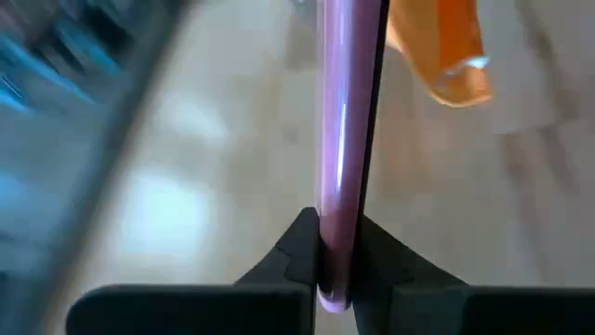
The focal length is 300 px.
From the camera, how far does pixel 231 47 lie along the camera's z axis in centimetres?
44.8

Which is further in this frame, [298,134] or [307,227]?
[298,134]

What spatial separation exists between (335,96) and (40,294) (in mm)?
480

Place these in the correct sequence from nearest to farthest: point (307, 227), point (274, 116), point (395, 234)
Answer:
point (307, 227) < point (395, 234) < point (274, 116)

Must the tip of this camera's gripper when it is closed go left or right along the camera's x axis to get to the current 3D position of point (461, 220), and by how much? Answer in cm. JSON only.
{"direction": "right", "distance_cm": 8.8}

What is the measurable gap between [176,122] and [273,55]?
0.17 m

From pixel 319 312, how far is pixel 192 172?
0.22 metres

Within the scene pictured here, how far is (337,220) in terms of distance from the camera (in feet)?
0.25

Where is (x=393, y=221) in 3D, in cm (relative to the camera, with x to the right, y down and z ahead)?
(6.4, 3.4, 20.3)

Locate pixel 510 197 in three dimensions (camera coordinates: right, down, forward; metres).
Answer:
(0.124, 0.016, 0.174)

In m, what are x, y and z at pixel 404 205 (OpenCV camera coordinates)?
(0.072, 0.024, 0.204)

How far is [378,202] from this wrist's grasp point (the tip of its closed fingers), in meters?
0.12

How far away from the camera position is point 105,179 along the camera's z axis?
0.45 meters

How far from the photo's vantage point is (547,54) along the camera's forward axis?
0.660 ft

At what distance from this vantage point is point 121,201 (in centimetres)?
40.0

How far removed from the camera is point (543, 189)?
0.550 ft

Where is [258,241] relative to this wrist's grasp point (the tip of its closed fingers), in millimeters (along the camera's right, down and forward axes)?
(-44, 41, 142)

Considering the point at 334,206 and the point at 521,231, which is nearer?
the point at 334,206

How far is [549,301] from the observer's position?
35 mm

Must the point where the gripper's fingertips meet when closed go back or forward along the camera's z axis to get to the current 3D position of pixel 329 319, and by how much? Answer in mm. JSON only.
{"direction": "forward", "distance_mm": 83}

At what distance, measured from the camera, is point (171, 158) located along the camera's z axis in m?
0.39

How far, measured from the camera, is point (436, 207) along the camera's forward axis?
193 mm

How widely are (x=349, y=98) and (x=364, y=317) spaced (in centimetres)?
5.7

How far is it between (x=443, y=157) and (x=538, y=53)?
0.10m

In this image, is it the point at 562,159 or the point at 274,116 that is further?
the point at 274,116

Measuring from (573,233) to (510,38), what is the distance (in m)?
0.15

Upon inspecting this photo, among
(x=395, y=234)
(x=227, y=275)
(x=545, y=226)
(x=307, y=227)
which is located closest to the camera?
(x=307, y=227)
